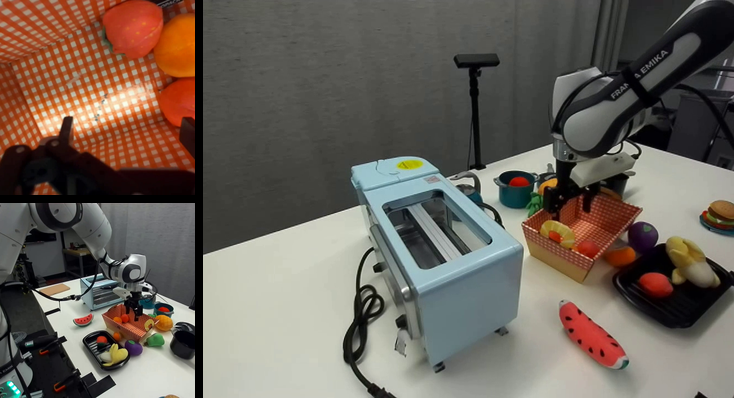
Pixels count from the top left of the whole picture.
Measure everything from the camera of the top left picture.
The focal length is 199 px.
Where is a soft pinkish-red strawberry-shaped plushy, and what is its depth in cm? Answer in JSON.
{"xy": [132, 29], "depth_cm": 17.4}
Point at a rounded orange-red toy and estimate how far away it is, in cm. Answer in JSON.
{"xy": [187, 100], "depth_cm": 20.3}
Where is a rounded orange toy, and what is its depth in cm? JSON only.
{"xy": [189, 45], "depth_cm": 16.7}
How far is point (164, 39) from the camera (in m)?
0.183
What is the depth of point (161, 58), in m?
0.191
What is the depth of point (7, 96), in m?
0.227
